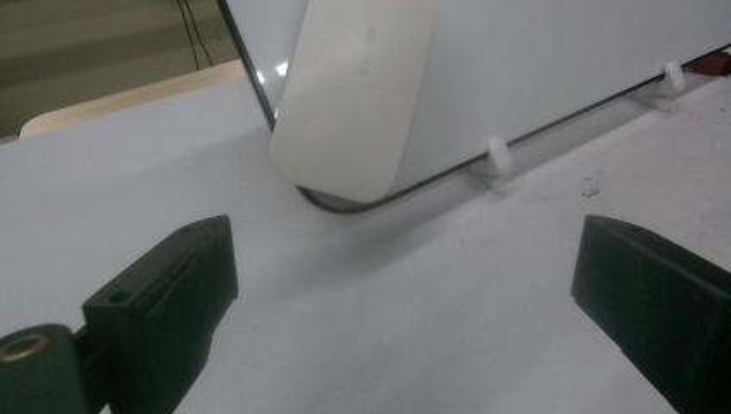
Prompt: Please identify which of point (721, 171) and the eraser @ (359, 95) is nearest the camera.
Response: the eraser @ (359, 95)

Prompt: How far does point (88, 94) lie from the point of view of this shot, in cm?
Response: about 119.2 cm

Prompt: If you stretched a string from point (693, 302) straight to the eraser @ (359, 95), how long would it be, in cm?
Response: about 14.2 cm

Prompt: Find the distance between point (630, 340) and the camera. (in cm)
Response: about 7.5 cm

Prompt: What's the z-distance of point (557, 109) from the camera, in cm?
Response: about 24.5 cm

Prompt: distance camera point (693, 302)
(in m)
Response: about 0.062 m

